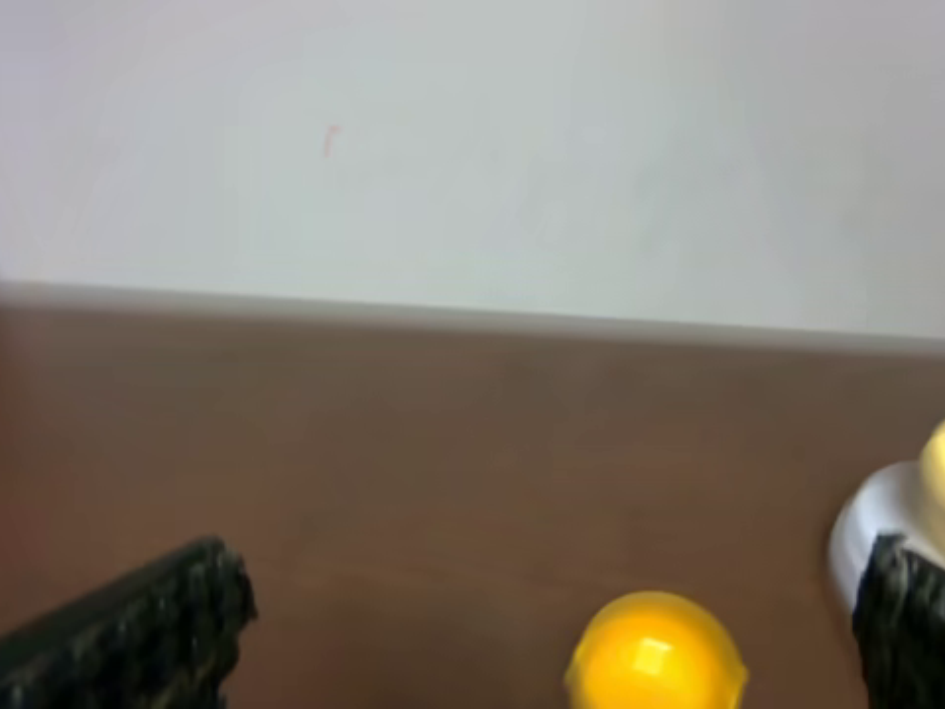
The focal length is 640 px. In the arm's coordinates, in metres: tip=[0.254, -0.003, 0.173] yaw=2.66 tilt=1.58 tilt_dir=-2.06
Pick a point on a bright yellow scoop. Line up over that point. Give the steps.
Bright yellow scoop: pixel (695, 672)
Where the gripper would land: below the picture
Gap right in the picture ~ 0.069 m
Gap up in the picture ~ 0.116 m
Picture right, in the arm's axes = (cos(yaw), sin(yaw)) = (cos(2.66), sin(2.66)) = (-0.886, 0.463)
Picture up, in the arm's axes = (-sin(yaw), cos(yaw)) = (-0.463, -0.886)
Move = gap right * picture right + gap up * picture up = 0.069 * (-0.886, 0.463) + 0.116 * (-0.463, -0.886) = (-0.115, -0.071) m
Goal = tip + move = (0.254, -0.003) + (-0.115, -0.071) = (0.139, -0.074) m
Length of the move = sqrt((-0.115)**2 + (-0.071)**2) = 0.135 m
Lined up to begin with (within 0.02 m)? 0.135 >= 0.02, so no
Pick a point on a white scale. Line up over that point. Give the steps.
White scale: pixel (879, 513)
Where the gripper would land: below the picture
Gap right in the picture ~ 0.174 m
Gap up in the picture ~ 0.189 m
Picture right, in the arm's axes = (cos(yaw), sin(yaw)) = (cos(2.66), sin(2.66)) = (-0.886, 0.463)
Picture up, in the arm's axes = (-sin(yaw), cos(yaw)) = (-0.463, -0.886)
Move = gap right * picture right + gap up * picture up = 0.174 * (-0.886, 0.463) + 0.189 * (-0.463, -0.886) = (-0.242, -0.087) m
Goal = tip + move = (0.254, -0.003) + (-0.242, -0.087) = (0.012, -0.090) m
Length of the move = sqrt((-0.242)**2 + (-0.087)**2) = 0.257 m
Lined up to begin with (within 0.02 m)? 0.257 >= 0.02, so no
